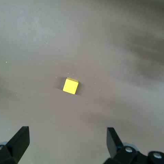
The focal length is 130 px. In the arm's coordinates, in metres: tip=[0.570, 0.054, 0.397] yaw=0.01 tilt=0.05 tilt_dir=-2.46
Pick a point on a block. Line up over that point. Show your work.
Block: at (70, 85)
Going straight down, the gripper lands at: (78, 84)
Gap right in the image ≈ -0.027 m
Gap up in the image ≈ -0.006 m
Image right, in the arm's axes = (cos(yaw), sin(yaw)) = (cos(0.01), sin(0.01)) = (1.000, 0.010)
Image up, in the arm's axes = (-sin(yaw), cos(yaw)) = (-0.010, 1.000)
Move = gap right × image right + gap up × image up = -0.027 × (1.000, 0.010) + (-0.006) × (-0.010, 1.000) = (-0.027, -0.006) m
Target = tip + move = (0.570, 0.054) + (-0.027, -0.006) = (0.543, 0.048) m
Distance to move = √((-0.027)² + (-0.006)²) = 0.028 m
Already lined up (within 0.02 m)? 0.028 ≥ 0.02, so no
